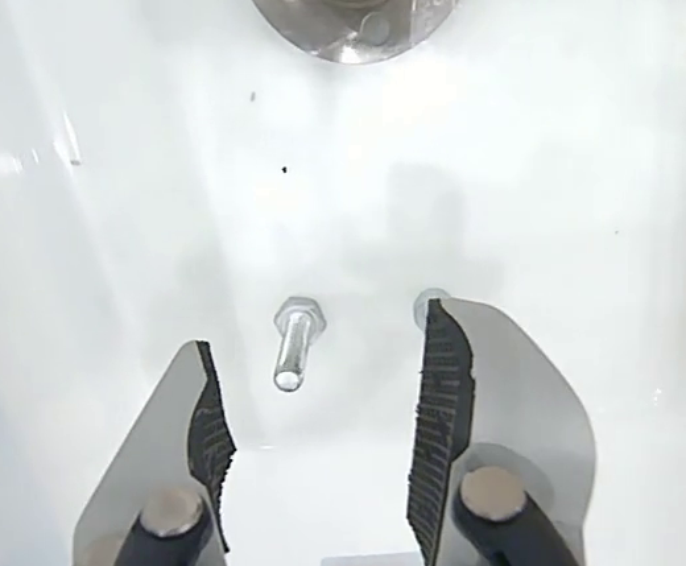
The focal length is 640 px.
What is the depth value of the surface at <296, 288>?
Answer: About 0.193 meters from the camera.
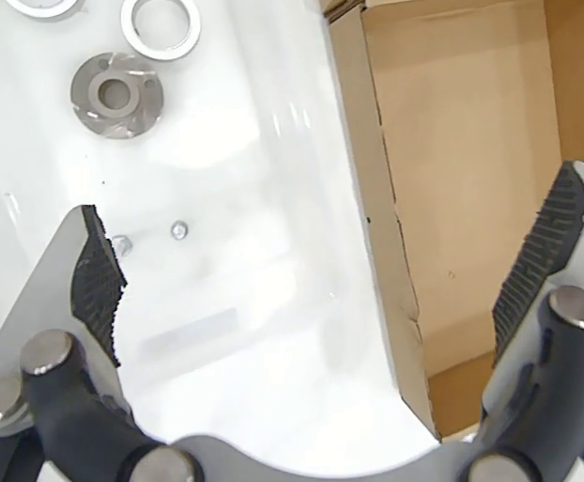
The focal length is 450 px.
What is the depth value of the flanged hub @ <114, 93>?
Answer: About 0.283 meters from the camera.
